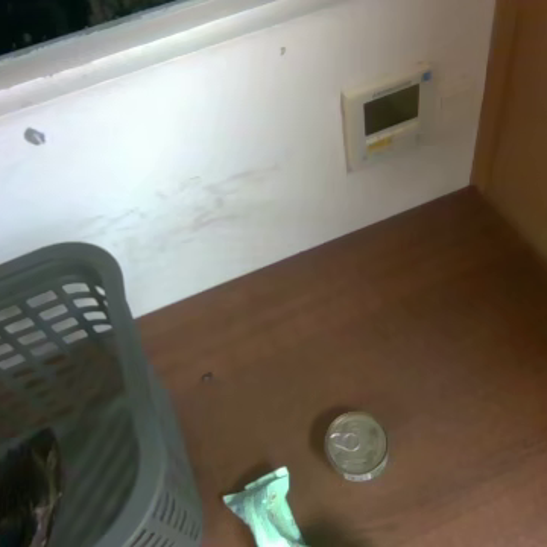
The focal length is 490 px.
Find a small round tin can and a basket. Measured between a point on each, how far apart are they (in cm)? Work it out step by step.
Small round tin can: at (356, 445), depth ≈ 58.1 cm
Basket: at (5, 362), depth ≈ 53.4 cm
Offset in the image plane ≈ 40.1 cm
Depth offset = 58.1 − 53.4 = 4.7 cm
Total distance = √(offset in the image plane² + depth offset²) = √(40.1² + 4.7²) = 40.4 cm
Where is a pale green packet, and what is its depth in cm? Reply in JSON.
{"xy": [260, 506], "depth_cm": 53.3}
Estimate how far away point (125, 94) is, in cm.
50.8
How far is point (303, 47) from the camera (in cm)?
55.0
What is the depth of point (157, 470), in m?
0.34
